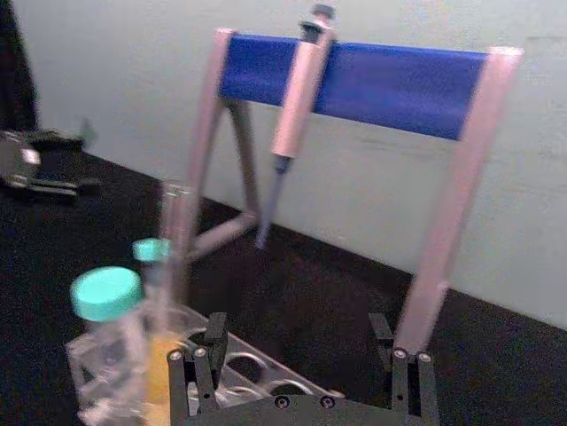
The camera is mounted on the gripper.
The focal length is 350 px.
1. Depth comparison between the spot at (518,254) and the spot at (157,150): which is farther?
the spot at (157,150)
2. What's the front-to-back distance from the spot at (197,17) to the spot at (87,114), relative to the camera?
235 mm
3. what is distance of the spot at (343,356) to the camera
330 mm
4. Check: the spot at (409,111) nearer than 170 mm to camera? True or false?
false
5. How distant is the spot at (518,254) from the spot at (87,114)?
834 mm
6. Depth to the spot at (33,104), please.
851 mm
